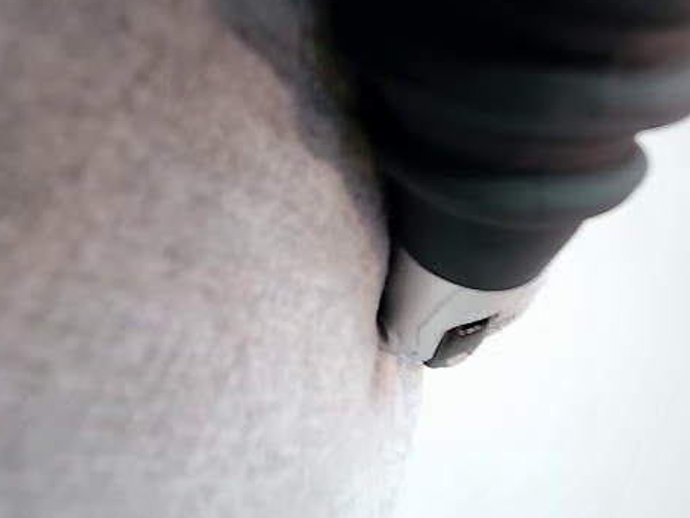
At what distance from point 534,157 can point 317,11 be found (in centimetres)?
4.0

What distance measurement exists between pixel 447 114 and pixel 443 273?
28mm

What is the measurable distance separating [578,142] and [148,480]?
7.8 centimetres

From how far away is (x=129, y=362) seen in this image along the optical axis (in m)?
0.060

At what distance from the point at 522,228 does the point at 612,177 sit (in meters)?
0.015

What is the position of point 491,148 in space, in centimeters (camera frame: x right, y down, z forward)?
(2.2, -1.7, 6.9)

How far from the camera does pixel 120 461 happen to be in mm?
60

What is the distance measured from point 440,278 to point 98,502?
6.3cm

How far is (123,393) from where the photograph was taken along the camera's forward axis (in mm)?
60

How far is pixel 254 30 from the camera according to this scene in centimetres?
7.6

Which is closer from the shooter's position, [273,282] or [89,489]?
[89,489]

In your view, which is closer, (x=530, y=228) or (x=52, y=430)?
(x=52, y=430)

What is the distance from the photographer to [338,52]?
0.077 meters

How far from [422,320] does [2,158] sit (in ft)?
0.238

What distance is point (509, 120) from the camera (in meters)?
0.067

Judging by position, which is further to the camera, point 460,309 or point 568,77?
point 460,309

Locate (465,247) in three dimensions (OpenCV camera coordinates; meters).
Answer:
(0.021, -0.002, 0.079)

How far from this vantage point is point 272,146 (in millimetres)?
79

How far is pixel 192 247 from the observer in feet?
0.216

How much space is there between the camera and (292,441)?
9.6cm

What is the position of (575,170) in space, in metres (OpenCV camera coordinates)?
(0.034, -0.013, 0.068)
